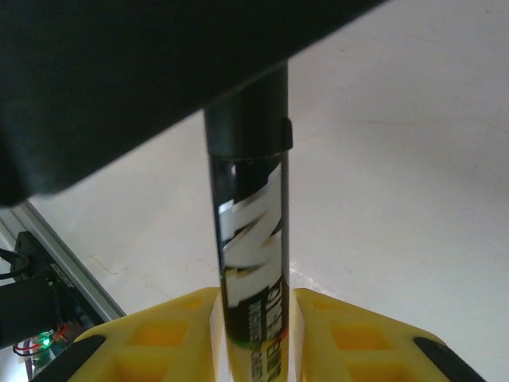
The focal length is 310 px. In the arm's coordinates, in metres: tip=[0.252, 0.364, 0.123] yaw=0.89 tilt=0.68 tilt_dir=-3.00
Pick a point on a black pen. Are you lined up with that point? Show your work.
Black pen: pixel (248, 239)
Spot straight below the gripper: (347, 244)
Gap right in the image ~ 0.013 m (measured parallel to the ground, though from here the point appears left of the landing spot)
Gap up in the image ~ 0.024 m
Image right, in the arm's axes = (cos(yaw), sin(yaw)) = (cos(0.89), sin(0.89)) = (0.629, 0.777)
Image up, in the arm's axes = (-sin(yaw), cos(yaw)) = (-0.777, 0.629)
Move = gap right * image right + gap up * image up = 0.013 * (0.629, 0.777) + 0.024 * (-0.777, 0.629) = (-0.010, 0.025) m
New position = tip + move = (0.252, 0.364) + (-0.010, 0.025) = (0.242, 0.389) m
Distance to move = sqrt((-0.010)**2 + 0.025**2) = 0.027 m
Lined up (within 0.02 m)? 0.027 >= 0.02, so no
